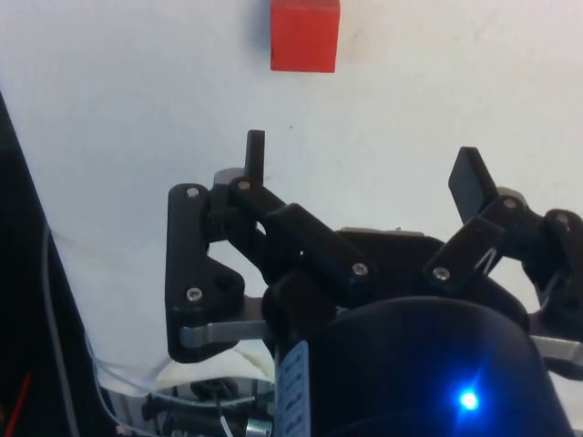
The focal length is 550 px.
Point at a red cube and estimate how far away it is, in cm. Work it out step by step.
Location: (303, 35)
Opposite edges: (269, 36), (338, 36)
Size in the image = 338 - 269 = 69 px
Real size ≈ 5.0 cm
Distance from the camera = focal length × real size / size in the image = 550 × 5.0 / 69 = 39.9 cm
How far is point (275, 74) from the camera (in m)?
0.481
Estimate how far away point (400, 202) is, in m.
0.584
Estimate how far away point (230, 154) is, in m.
0.541
